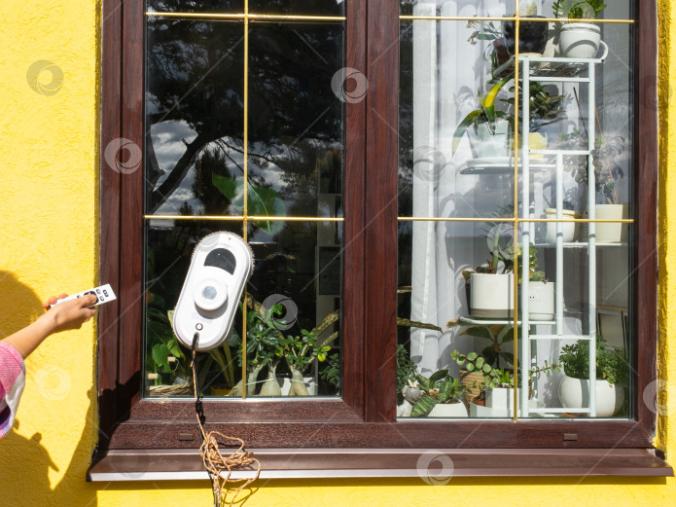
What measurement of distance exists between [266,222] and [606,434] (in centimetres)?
138

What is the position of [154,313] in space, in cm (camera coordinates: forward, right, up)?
(201, -63, -21)

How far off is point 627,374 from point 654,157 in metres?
0.77

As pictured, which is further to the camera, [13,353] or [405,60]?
[405,60]

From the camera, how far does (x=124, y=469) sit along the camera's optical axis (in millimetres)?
1868

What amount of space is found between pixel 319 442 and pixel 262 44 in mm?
1380

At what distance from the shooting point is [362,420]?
6.59ft

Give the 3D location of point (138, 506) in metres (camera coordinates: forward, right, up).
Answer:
(1.88, -0.63, -0.80)

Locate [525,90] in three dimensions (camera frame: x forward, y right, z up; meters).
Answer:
(2.14, 0.68, 0.59)

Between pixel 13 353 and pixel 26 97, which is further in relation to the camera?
pixel 26 97

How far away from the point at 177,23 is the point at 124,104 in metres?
0.34

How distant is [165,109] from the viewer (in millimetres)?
2034

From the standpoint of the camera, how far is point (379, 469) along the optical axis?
191 centimetres

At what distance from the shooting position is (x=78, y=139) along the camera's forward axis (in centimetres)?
187

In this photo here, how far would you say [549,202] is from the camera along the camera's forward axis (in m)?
2.17

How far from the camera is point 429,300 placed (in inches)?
84.2

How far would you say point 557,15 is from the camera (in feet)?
7.11

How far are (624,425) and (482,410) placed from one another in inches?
19.1

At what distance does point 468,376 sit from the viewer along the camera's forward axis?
2.13 m

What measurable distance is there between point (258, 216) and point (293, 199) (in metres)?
0.14
